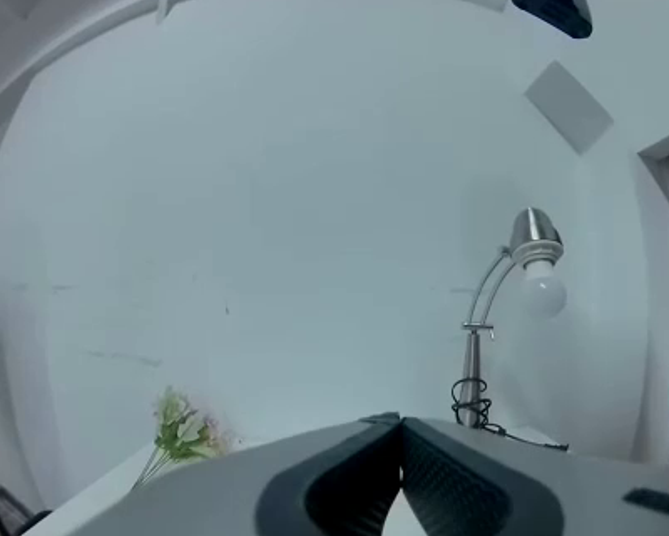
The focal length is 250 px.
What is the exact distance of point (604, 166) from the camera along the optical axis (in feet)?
1.242

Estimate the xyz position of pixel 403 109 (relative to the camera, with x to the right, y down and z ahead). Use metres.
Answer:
(0.139, -0.364, 0.520)

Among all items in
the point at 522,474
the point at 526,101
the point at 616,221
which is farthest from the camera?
the point at 526,101

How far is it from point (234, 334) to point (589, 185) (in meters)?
0.893

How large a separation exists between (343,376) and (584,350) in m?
0.568

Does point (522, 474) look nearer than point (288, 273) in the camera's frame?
Yes

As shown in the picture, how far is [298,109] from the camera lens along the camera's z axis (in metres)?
0.540

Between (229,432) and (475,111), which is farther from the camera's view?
(475,111)

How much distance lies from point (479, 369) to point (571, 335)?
0.308m

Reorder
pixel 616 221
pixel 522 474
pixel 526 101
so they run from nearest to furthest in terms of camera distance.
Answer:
pixel 522 474 < pixel 616 221 < pixel 526 101

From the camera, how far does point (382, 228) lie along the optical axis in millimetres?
478

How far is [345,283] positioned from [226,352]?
0.861 feet

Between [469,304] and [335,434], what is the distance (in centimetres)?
44.0

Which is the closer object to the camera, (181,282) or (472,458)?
(472,458)

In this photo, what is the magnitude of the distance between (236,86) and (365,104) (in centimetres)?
32.1

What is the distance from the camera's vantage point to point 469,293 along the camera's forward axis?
0.442 metres

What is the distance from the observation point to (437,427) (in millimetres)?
82

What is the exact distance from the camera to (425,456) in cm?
7.3

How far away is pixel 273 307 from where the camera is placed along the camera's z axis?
47.4 centimetres

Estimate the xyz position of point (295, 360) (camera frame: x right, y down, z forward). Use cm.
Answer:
(-7.7, 16.8, 45.4)

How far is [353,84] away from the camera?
542 mm

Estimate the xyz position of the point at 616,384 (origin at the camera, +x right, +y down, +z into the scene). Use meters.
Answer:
(0.584, 0.238, 0.287)

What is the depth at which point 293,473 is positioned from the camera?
0.196 ft
